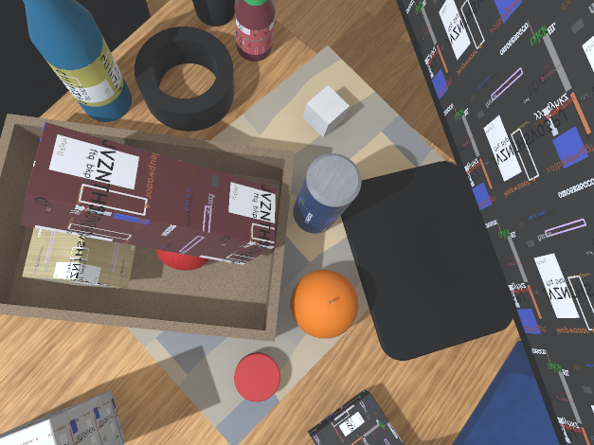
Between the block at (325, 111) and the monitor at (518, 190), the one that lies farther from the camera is the block.
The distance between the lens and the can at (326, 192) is 41 centimeters.
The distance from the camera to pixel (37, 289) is 49 centimeters.
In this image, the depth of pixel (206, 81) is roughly 57 centimeters.
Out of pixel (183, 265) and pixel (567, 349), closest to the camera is pixel (567, 349).
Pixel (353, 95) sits 59 centimeters from the camera.
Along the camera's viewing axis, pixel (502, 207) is 37 centimeters out.
